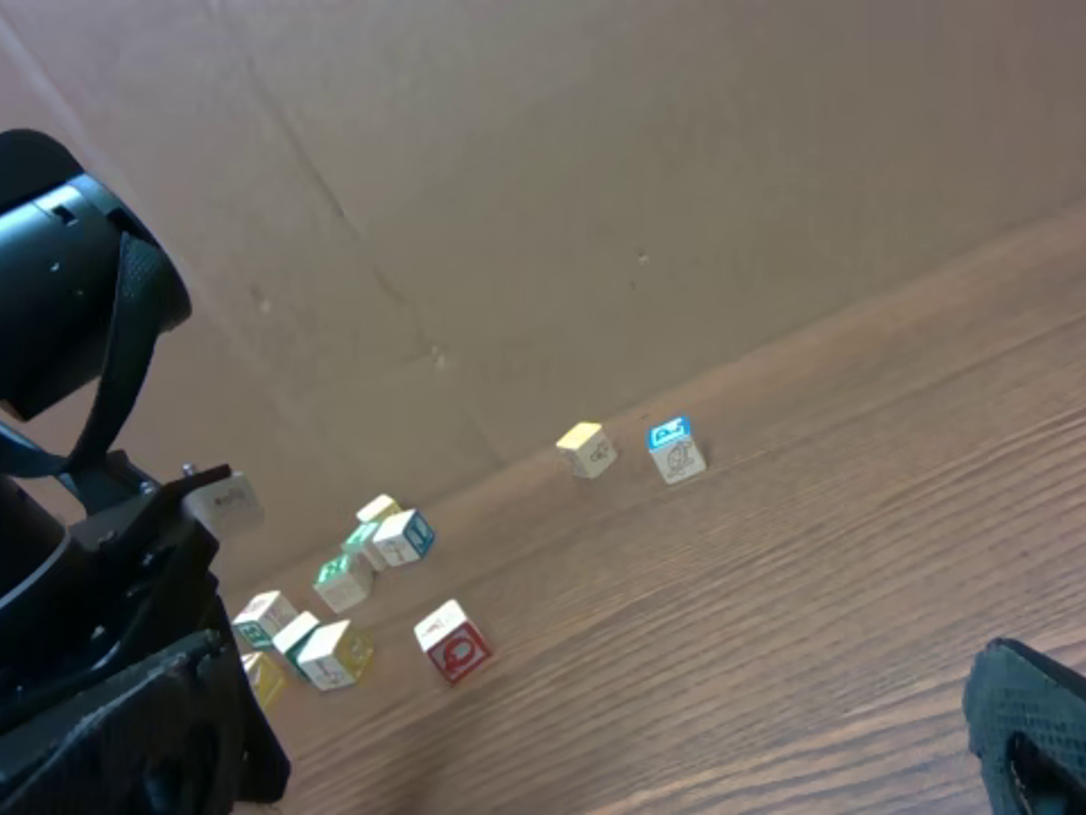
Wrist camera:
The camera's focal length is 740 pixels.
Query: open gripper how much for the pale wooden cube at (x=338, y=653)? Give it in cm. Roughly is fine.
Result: About 4 centimeters across.
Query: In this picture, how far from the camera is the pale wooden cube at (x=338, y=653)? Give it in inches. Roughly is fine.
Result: The camera is 18 inches from the pale wooden cube at (x=338, y=653).
